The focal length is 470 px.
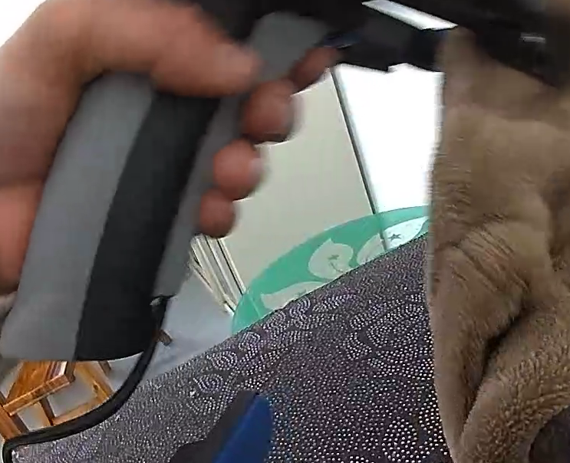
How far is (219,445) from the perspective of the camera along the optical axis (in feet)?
0.306

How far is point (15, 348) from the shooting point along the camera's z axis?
10.8 cm

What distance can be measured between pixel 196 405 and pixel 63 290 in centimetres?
28.8

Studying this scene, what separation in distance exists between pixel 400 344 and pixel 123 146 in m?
0.285

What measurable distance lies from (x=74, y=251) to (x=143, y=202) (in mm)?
22

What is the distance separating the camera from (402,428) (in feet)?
0.884

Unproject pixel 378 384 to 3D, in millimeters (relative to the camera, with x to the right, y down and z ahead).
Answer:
(63, 108, 315)

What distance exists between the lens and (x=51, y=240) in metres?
0.111

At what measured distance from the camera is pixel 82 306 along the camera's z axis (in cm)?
11.5

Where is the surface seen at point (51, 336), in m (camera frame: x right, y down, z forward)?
(-0.063, 0.026, 0.111)

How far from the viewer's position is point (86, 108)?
0.371 feet

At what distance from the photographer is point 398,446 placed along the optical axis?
257mm

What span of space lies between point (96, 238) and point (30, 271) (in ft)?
0.068

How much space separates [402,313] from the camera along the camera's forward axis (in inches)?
15.02

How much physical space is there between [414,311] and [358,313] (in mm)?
52

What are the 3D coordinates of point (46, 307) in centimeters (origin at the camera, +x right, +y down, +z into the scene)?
(-6.4, 1.8, 11.1)

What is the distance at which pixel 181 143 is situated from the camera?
12.5cm
